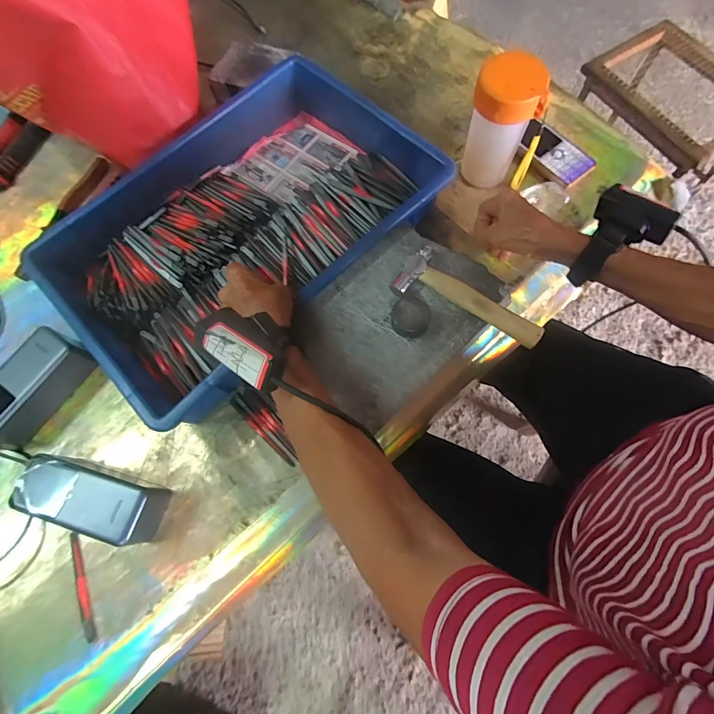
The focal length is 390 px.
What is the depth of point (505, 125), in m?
0.423
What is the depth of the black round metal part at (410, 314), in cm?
38.8
